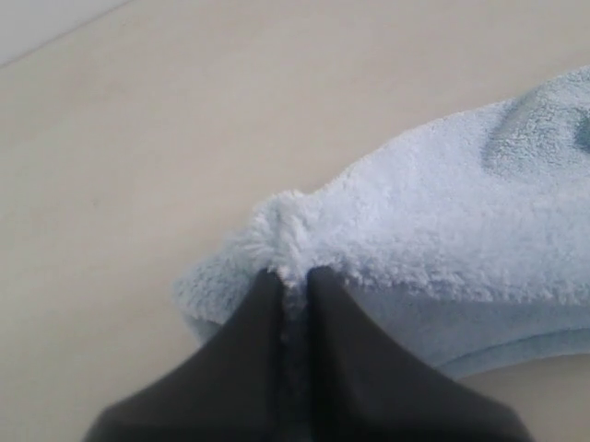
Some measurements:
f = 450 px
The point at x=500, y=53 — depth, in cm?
Roughly 32.7 centimetres.

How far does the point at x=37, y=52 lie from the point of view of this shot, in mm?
Roughly 483 millimetres.

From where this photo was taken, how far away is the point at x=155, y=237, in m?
Roughly 0.359 metres.

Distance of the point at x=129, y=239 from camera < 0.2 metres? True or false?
False.

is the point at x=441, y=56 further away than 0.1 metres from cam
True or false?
True.

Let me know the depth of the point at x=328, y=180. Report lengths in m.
Roughly 0.327 metres.

